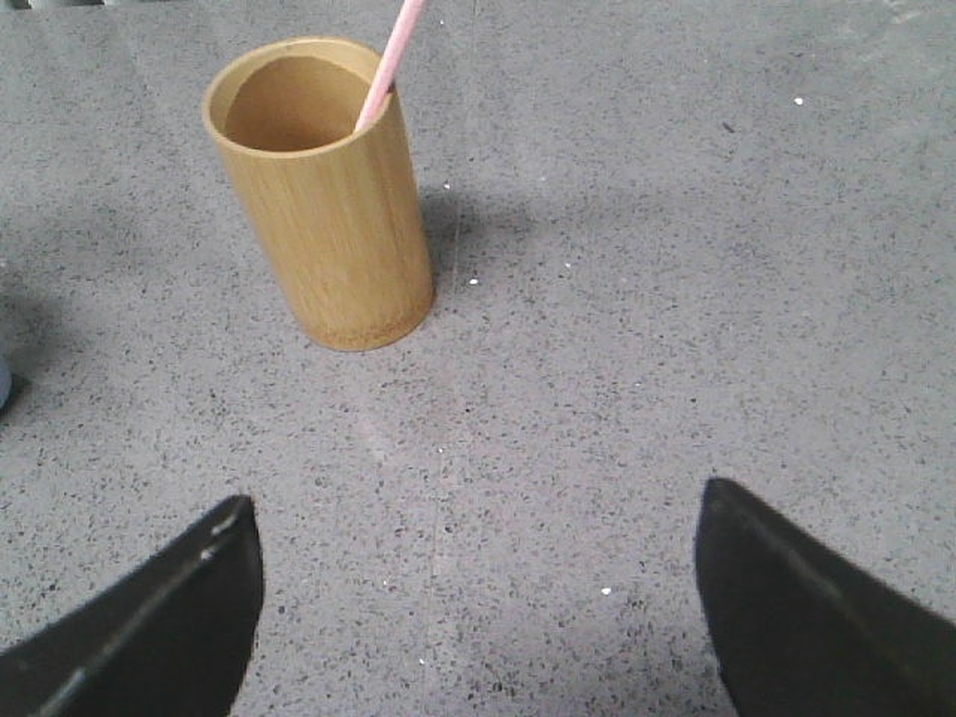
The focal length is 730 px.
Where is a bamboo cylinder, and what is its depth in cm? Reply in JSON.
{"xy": [332, 196], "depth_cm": 29.6}
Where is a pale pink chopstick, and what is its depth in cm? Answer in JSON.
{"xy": [390, 59], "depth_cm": 28.4}
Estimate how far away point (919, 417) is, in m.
0.338
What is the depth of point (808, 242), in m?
0.407
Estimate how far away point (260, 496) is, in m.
0.339
